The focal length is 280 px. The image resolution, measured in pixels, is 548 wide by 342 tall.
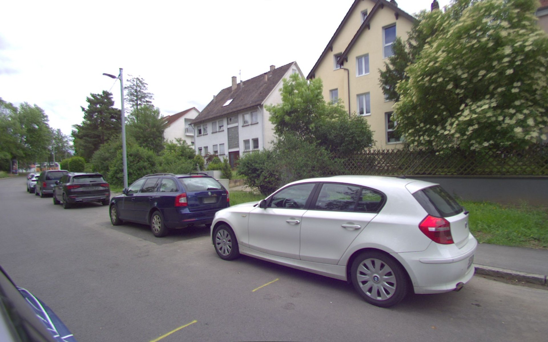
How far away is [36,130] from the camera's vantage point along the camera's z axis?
2913 inches

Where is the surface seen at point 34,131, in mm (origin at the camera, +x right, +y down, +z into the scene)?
(-60045, -9525, 72611)

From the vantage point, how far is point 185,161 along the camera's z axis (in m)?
33.9

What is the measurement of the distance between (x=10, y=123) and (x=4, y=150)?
20.4ft

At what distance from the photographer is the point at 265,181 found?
443 inches

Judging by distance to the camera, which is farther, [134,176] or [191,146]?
[191,146]

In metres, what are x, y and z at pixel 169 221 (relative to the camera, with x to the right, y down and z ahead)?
(-2.22, 1.10, 6.35)

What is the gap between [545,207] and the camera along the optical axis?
806 cm

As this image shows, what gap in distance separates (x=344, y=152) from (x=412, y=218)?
941 cm

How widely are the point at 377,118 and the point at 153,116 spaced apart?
118 feet

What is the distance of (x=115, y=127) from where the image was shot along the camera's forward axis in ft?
183

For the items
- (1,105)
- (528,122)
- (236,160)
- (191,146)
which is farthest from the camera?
(1,105)

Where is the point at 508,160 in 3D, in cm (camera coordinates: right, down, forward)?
(727, -27, 868)

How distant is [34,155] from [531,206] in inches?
3726

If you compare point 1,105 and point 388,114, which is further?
point 1,105

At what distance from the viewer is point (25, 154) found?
72.7 metres

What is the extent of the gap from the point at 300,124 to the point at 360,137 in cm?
291

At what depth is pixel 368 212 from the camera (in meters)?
3.55

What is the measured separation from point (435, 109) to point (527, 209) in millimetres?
3853

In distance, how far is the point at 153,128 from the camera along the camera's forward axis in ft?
140

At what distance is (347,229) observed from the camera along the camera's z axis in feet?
14.4

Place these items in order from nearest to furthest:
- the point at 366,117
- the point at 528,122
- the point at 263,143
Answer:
the point at 528,122 < the point at 366,117 < the point at 263,143

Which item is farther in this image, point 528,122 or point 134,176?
point 134,176
